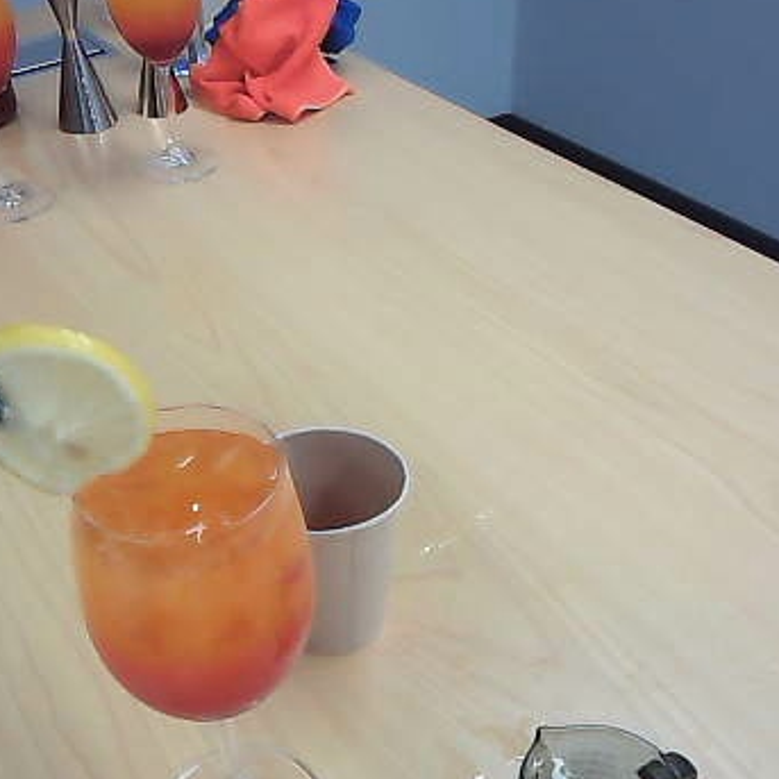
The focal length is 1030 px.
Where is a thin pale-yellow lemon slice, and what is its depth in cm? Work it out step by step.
Position in the image: (60, 403)
Opposite edges: (18, 324), (94, 477)
Size in pixels = √((94 − 18)² + (477 − 324)²) = 171 px
Physical size ≈ 4.5 cm
Distance = focal length × physical size ÷ size in pixels = 1030 × 4.5 ÷ 171 = 27.1 cm
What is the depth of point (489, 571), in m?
0.541
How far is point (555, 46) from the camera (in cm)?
237.2
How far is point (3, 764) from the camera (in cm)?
47.1
